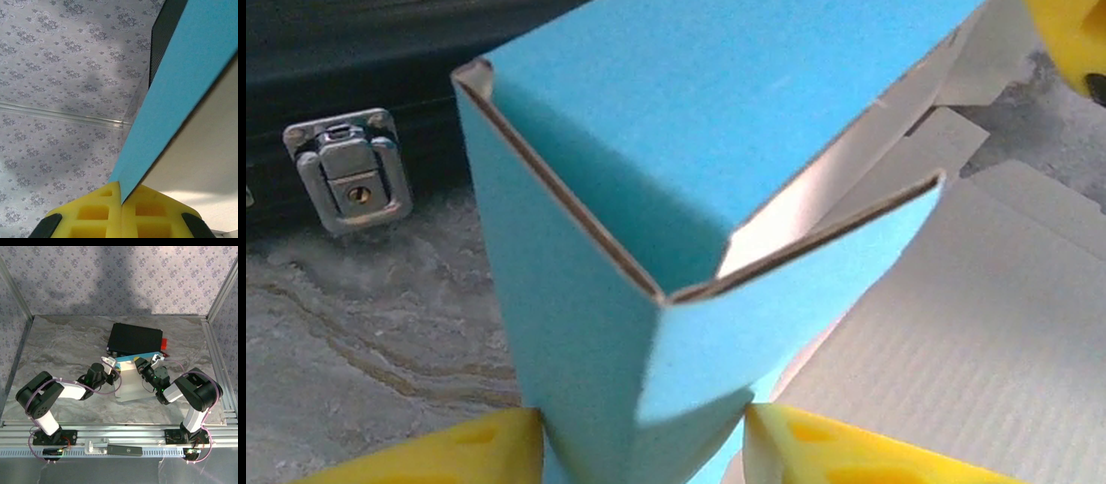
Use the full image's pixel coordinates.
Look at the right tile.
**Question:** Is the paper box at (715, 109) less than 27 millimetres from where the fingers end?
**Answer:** Nope.

